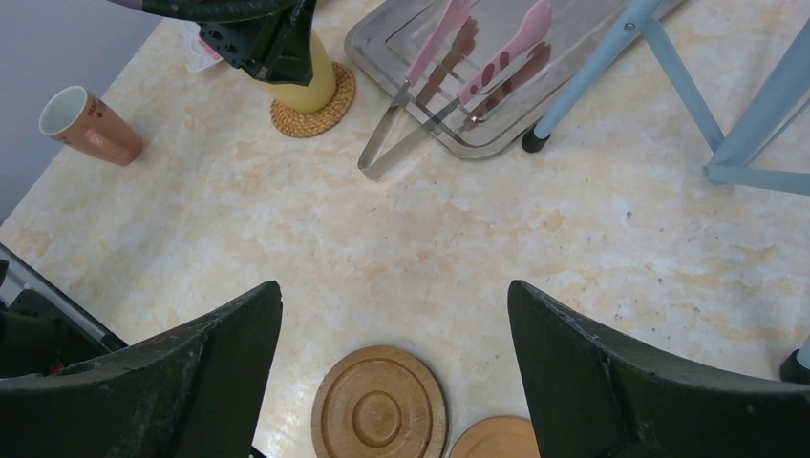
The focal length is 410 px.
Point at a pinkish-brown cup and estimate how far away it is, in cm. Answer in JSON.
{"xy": [91, 124], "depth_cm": 46.9}
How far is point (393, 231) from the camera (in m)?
0.385
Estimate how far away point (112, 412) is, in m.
0.060
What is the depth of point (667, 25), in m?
0.384
